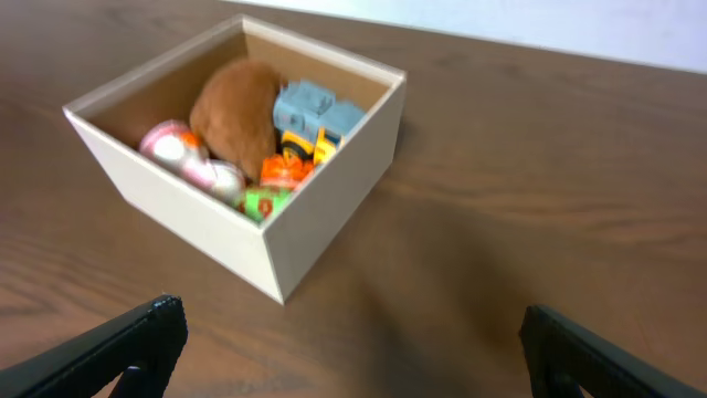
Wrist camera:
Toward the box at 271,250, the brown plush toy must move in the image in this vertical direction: down.
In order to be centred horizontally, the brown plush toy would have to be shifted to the right.
